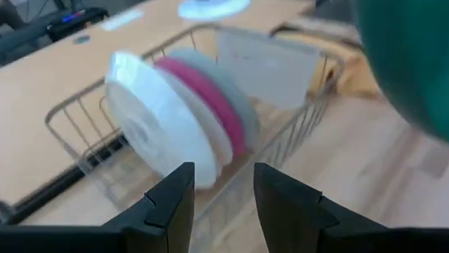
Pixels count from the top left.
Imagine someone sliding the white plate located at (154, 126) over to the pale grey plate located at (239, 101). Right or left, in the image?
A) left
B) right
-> B
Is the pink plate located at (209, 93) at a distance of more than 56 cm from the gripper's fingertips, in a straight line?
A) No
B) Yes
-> A
